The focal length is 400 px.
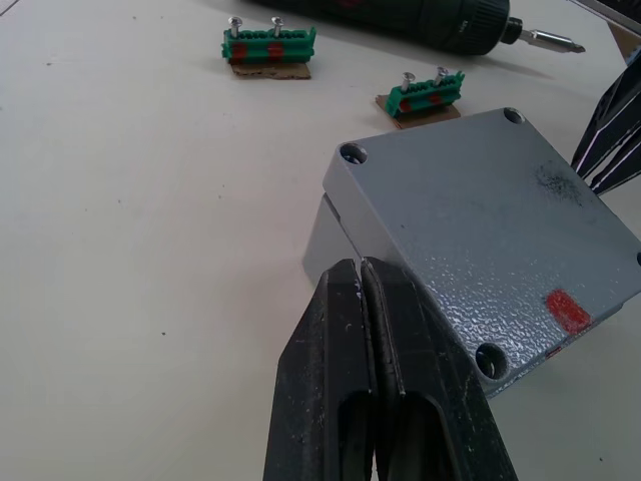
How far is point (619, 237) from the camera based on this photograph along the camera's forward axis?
0.11 metres

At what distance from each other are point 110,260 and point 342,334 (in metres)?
0.10

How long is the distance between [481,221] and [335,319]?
5.3cm

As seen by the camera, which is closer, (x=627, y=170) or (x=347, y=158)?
(x=347, y=158)

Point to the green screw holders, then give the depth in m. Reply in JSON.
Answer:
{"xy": [269, 46], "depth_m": 0.197}

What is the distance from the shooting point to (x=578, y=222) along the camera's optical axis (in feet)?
0.37

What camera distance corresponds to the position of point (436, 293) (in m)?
0.09

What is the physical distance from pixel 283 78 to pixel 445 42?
111 millimetres

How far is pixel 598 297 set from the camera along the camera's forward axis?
99 millimetres

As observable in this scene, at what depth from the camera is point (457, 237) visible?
0.323 ft

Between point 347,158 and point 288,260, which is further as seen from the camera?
point 288,260

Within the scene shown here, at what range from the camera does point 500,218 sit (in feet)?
0.35

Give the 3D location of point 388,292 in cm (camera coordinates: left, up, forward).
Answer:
(-1.4, -1.1, 8.3)

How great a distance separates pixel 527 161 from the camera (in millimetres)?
122

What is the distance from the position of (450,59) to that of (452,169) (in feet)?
0.58

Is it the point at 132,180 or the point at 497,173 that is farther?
the point at 132,180

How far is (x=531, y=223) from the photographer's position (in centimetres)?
10.7

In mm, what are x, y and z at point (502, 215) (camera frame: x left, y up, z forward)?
(-49, 6, 106)
